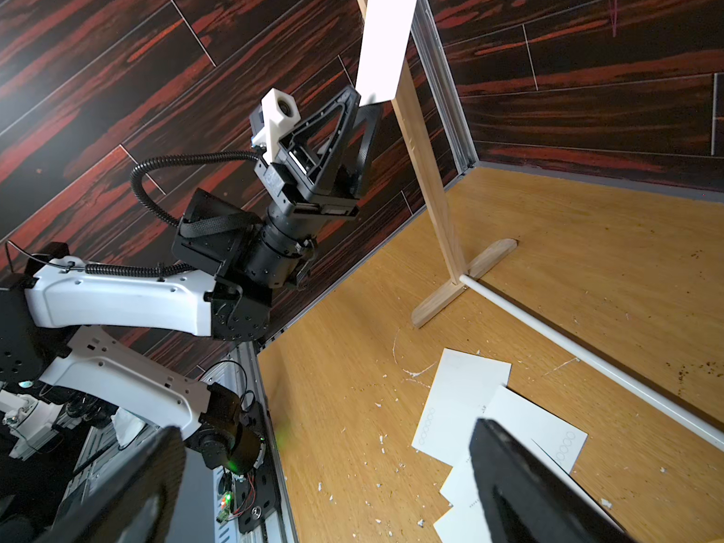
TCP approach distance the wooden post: 327mm.
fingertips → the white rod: 410mm.
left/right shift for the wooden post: 94mm right.
